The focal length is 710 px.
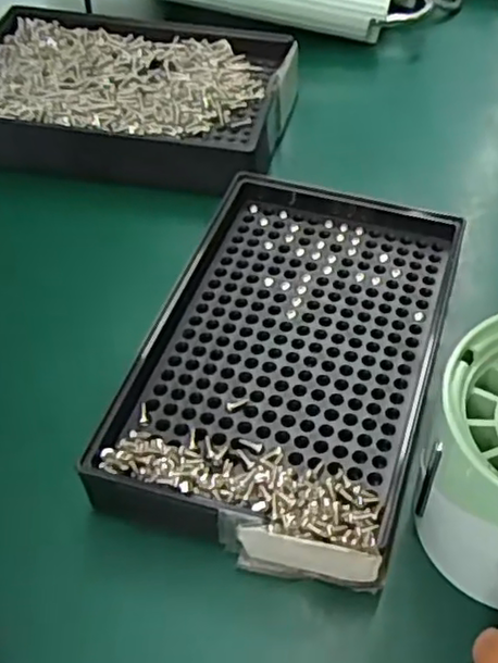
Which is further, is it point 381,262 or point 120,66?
point 120,66

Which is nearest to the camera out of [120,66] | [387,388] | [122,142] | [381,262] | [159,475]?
[159,475]

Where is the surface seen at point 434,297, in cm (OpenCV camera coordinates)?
(6.7, -1.2, 25.1)

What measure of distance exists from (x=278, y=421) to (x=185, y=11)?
0.261m

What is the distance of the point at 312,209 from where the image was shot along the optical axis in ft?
0.928

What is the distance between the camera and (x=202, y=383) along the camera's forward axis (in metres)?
0.232

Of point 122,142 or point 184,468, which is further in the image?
point 122,142

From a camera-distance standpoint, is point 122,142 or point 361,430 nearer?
point 361,430

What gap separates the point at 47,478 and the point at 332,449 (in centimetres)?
9.3

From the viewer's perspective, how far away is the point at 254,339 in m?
0.242

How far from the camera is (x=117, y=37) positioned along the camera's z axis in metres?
0.362

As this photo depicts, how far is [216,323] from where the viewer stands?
0.248 meters

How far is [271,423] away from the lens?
0.219 metres

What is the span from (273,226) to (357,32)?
16.1 cm

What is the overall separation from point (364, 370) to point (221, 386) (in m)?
0.047

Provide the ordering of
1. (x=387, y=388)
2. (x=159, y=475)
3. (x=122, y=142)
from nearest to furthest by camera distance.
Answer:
(x=159, y=475)
(x=387, y=388)
(x=122, y=142)

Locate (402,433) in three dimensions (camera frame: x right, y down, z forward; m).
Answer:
(0.048, 0.032, 0.214)

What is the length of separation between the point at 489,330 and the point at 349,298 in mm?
76

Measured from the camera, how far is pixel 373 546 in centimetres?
18.4

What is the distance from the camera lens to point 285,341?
240 mm

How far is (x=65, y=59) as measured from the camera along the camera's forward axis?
13.90 inches

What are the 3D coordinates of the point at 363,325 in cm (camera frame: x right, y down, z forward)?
(4.0, -0.1, 24.4)
